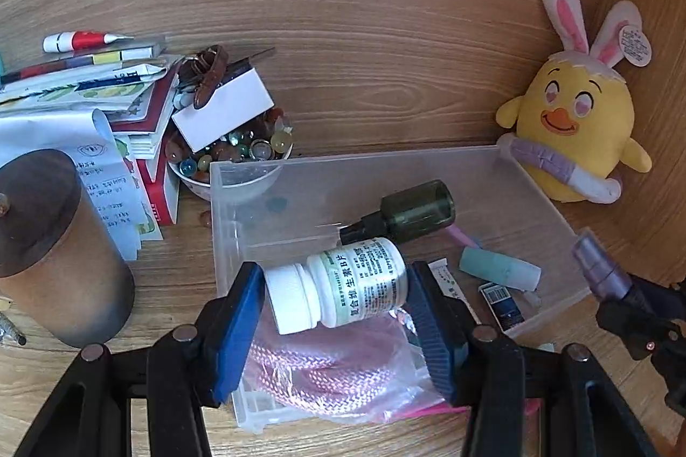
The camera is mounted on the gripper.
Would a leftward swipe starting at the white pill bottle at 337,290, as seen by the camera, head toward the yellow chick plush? No
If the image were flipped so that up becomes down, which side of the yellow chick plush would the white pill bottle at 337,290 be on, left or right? Left
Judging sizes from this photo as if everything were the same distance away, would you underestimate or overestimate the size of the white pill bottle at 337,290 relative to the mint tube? Overestimate
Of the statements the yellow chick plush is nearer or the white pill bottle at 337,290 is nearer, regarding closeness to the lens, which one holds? The white pill bottle is nearer
